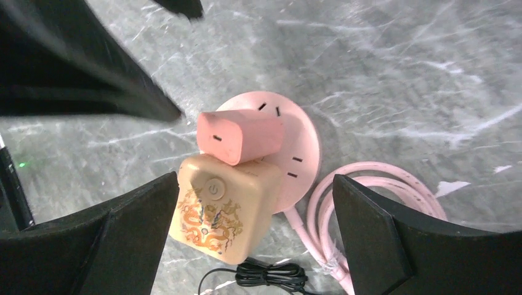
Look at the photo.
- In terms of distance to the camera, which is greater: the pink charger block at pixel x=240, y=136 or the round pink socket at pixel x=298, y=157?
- the round pink socket
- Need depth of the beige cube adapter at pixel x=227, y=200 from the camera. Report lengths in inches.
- 6.2 in
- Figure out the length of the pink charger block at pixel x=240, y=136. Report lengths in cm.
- 6.2 cm
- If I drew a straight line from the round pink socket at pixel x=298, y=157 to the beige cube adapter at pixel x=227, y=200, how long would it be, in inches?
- 2.9 in
